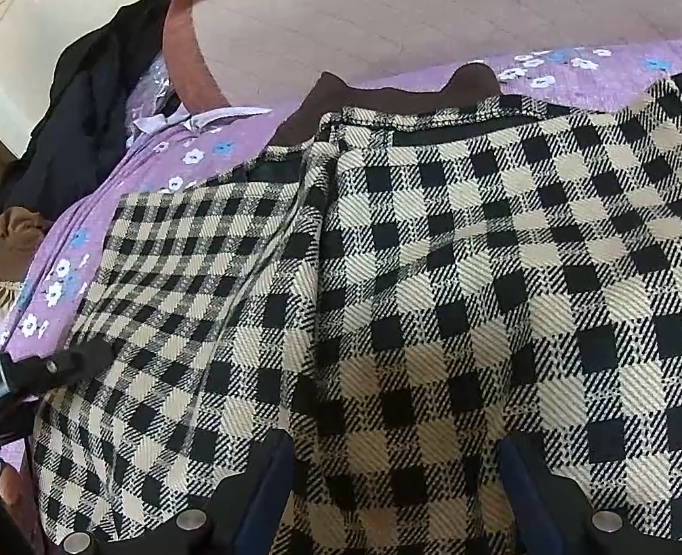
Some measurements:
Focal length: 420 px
Question: Farther one, point (360, 335) or the black-and-cream checked coat at (539, 295)?
Answer: point (360, 335)

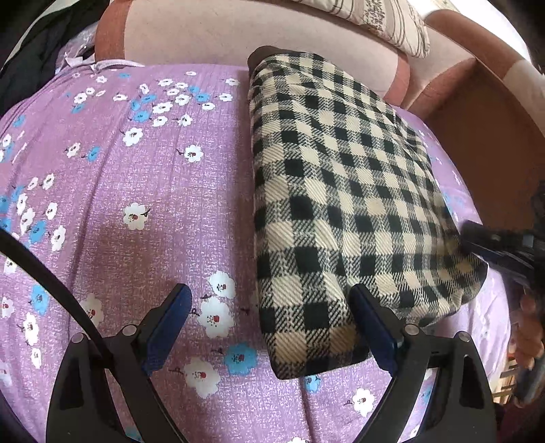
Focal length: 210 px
Question: Farther one, point (169, 121) or point (276, 292)?
Answer: point (169, 121)

